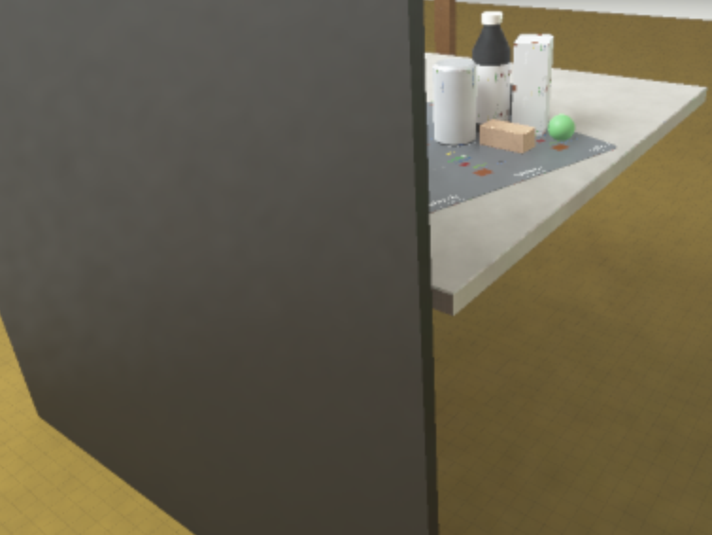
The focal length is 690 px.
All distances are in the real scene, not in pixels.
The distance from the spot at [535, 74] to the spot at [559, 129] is 9.3 cm.
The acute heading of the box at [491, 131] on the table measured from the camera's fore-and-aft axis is 45°.
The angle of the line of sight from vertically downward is 60°.
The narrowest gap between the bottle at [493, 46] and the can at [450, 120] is 1.9 cm.
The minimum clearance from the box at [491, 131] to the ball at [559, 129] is 3.0 cm.
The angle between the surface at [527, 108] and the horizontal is 90°.
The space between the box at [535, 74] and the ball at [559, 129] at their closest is 1.2 cm.
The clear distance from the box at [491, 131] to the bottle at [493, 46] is 2.0 cm.
